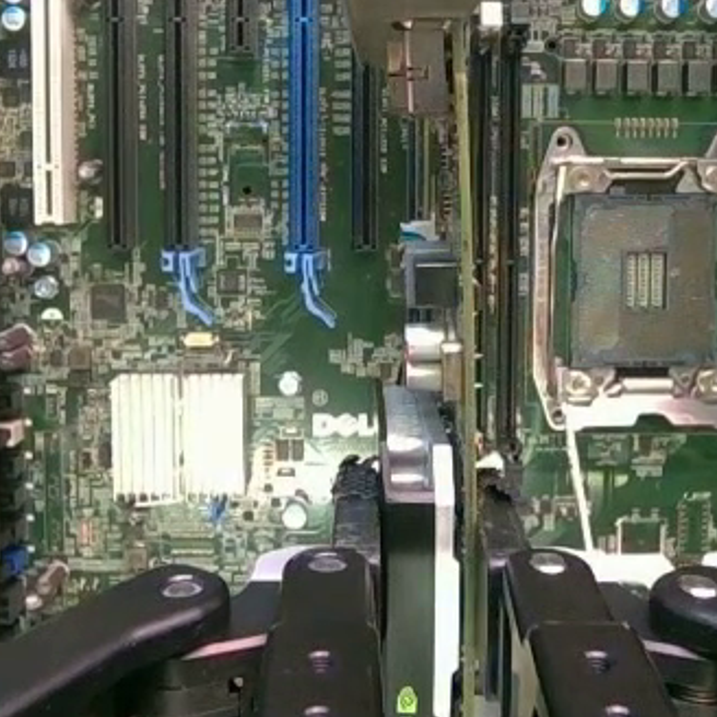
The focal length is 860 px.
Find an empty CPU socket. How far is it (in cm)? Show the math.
Position in the image: (648, 278)
Edge pixels: (644, 158), (644, 414)
Size in the image = 414 - 158 = 256 px
Physical size: about 8.6 cm
Distance = focal length * physical size / size in the image = 860 * 8.6 / 256 = 28.9 cm
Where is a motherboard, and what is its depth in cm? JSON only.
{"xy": [230, 420], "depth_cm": 29.1}
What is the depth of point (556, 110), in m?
0.291
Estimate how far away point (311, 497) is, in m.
0.297
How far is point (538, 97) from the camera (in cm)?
29.1
